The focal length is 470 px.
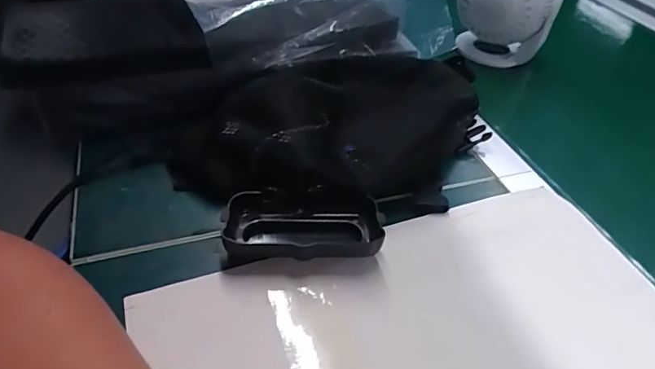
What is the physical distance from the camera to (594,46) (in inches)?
23.33

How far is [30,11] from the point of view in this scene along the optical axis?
0.428m

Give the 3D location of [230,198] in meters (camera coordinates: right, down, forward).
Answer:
(-0.075, 0.011, 0.362)

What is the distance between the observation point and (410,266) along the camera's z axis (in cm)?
33.7

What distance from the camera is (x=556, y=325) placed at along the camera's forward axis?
31.6 centimetres

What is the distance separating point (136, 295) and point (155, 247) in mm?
41

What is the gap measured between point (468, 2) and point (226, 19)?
300 millimetres

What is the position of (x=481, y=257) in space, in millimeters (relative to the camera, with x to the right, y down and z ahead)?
(112, 53, 347)

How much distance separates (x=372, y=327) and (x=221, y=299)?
10.1 cm

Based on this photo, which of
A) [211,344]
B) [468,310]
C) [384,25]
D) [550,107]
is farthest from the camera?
[550,107]

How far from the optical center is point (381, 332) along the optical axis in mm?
303

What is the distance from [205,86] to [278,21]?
88 millimetres

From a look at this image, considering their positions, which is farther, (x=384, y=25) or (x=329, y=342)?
(x=384, y=25)

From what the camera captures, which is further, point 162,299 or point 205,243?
point 205,243

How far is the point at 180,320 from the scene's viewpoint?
0.975 feet

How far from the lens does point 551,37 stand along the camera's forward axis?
22.81 inches

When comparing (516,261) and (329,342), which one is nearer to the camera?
(329,342)

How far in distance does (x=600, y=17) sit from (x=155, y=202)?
569 millimetres

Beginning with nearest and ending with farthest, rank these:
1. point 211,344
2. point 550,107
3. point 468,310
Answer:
1. point 211,344
2. point 468,310
3. point 550,107

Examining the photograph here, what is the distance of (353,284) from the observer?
12.84 inches

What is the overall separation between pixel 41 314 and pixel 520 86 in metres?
0.602

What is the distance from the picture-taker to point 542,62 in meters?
0.607

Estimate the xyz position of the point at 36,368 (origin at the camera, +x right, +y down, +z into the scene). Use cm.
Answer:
(-13.2, 8.3, 21.3)
